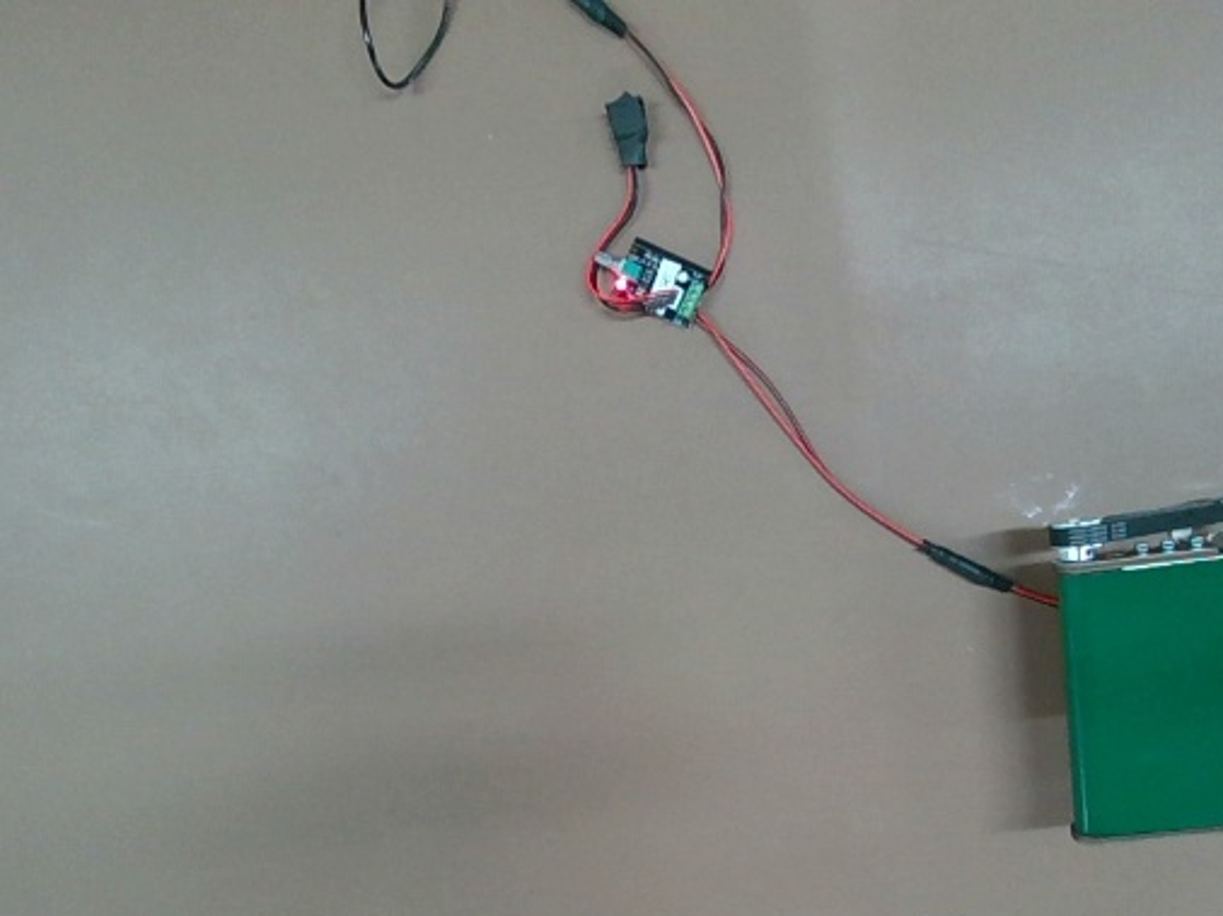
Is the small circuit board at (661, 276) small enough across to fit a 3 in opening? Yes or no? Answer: Yes.
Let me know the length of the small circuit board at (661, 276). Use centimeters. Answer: 5.0
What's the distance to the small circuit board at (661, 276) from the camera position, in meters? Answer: 0.537
